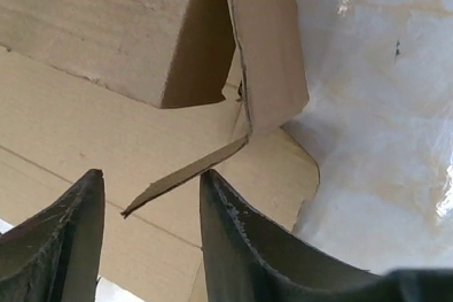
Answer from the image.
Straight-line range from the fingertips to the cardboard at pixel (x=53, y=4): 2.5 in.
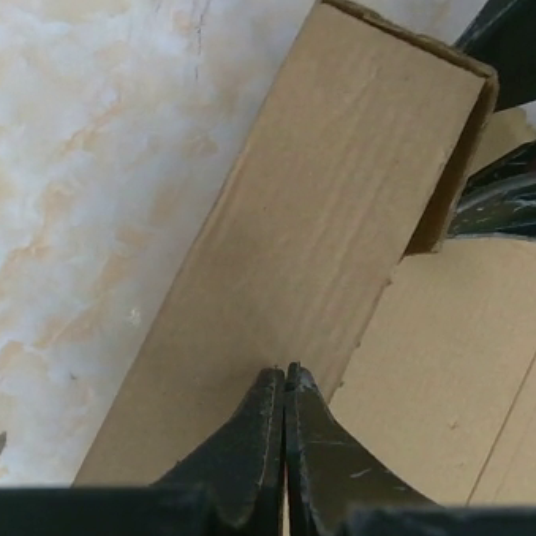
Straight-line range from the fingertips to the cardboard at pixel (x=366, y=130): 2.7 in.
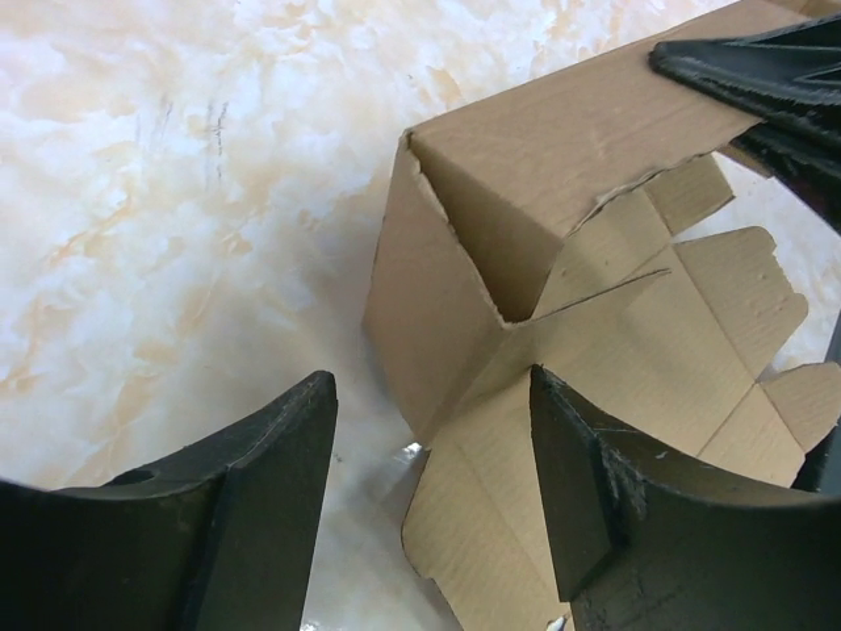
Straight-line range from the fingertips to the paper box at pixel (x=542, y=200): 2.5 in.
